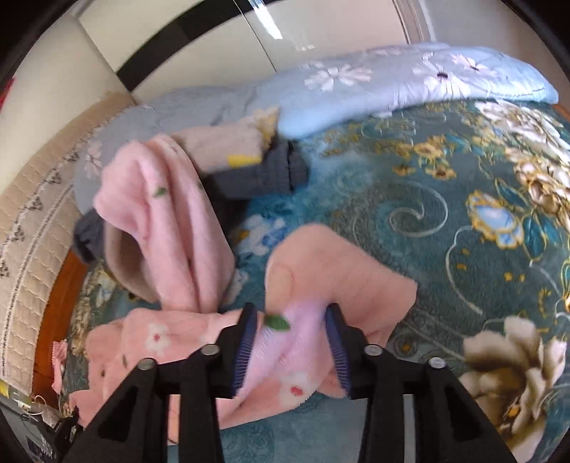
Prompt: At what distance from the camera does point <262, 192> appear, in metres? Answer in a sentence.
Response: From the viewpoint of this photo, point <262, 192> is 0.305 metres away.

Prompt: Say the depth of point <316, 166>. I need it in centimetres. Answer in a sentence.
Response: Point <316, 166> is at a depth of 33.6 centimetres.

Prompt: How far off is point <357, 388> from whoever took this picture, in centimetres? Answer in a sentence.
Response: Point <357, 388> is at a depth of 6.1 centimetres.

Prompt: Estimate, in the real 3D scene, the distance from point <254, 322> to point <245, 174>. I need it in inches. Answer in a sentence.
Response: The distance separating point <254, 322> and point <245, 174> is roughly 9.1 inches.

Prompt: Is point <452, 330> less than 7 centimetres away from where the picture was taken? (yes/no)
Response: no

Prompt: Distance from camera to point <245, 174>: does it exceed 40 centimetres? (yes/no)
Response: no

